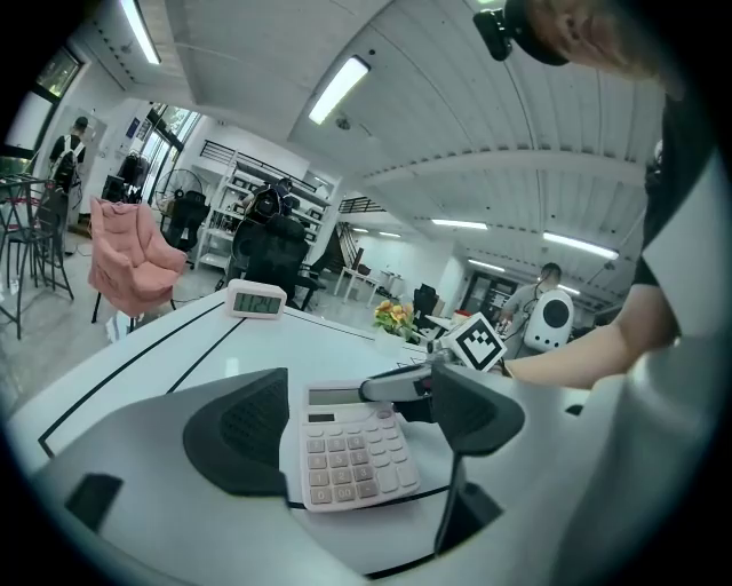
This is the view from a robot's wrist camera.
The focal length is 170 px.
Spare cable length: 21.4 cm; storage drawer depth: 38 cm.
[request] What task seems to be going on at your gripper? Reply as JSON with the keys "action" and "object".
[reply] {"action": "grasping or positioning between the gripper jaws", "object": "calculator"}
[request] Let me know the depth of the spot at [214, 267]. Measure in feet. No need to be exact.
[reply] 8 ft
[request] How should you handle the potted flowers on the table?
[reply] Hold the pot gently, avoiding the blooms.
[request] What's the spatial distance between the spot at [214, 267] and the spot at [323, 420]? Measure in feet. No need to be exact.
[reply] 12 ft
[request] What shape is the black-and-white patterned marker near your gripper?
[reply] The marker is square.
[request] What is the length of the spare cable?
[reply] 21.4 cm
